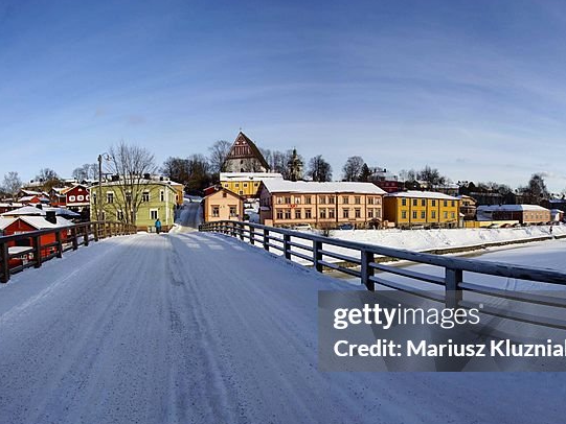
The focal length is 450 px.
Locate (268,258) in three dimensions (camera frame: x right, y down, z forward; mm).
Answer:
(-542, 1539, 14769)

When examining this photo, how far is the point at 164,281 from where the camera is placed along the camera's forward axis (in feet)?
31.3

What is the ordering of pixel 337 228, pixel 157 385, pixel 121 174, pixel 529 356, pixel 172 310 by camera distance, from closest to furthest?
pixel 157 385
pixel 529 356
pixel 172 310
pixel 121 174
pixel 337 228

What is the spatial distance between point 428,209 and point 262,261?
235ft

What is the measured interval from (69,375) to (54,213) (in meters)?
65.7

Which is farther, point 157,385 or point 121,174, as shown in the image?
point 121,174

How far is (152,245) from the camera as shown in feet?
66.6

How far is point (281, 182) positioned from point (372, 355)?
6284 cm

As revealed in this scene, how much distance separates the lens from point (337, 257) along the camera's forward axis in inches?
392

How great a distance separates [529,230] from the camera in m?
82.6

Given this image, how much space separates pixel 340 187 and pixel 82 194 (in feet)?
137

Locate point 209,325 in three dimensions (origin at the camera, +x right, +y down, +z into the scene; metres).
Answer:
(-1.00, 1.53, 5.93)

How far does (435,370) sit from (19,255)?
9525 mm

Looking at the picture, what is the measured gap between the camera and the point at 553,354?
16.4 feet

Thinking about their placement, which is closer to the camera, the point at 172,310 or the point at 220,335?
the point at 220,335

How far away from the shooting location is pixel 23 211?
61.5 metres

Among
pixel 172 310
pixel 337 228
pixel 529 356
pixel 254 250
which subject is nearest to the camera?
pixel 529 356

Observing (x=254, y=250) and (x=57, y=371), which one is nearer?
(x=57, y=371)

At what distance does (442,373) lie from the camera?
181 inches

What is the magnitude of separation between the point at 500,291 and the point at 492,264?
32cm

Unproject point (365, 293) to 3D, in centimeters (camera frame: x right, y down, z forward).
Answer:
(136, 142, 798)

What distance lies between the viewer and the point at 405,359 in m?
4.95

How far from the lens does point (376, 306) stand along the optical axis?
7.29 meters
